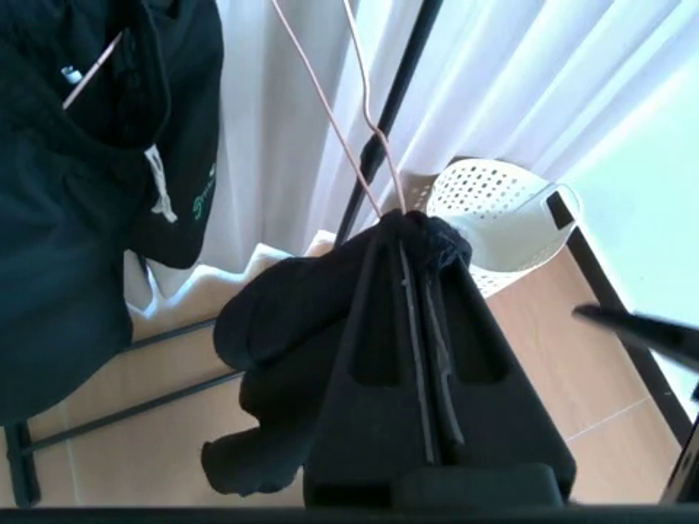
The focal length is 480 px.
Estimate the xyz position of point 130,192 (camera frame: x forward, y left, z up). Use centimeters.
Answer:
(51.3, 23.0, 7.3)

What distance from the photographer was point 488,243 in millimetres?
1647

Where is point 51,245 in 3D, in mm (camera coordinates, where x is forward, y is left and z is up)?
(441, 267, 15)

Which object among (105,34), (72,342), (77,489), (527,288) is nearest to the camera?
(105,34)

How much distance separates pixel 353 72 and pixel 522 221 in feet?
2.897

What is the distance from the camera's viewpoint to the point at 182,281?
1358 mm

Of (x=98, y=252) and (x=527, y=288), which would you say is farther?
(x=527, y=288)

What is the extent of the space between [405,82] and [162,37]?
28.2cm

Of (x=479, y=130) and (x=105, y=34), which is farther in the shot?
(x=479, y=130)

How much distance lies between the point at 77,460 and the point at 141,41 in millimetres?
1089

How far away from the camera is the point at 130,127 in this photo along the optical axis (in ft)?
1.549

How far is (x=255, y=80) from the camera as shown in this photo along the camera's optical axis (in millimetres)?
839

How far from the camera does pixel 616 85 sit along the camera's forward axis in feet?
4.002

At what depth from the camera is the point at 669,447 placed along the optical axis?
1481 mm

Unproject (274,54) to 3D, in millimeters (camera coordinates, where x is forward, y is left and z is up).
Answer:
(823, 127, 356)

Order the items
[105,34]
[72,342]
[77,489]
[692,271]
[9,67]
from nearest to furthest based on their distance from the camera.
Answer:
[9,67]
[105,34]
[72,342]
[77,489]
[692,271]

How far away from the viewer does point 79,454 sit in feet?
3.896

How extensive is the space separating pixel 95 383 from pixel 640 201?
1.659m

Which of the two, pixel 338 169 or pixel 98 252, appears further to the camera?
pixel 338 169

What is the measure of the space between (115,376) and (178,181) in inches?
33.30

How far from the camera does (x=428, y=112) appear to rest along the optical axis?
102.5 cm

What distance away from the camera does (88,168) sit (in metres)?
0.438

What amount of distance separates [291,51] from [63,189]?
514 millimetres
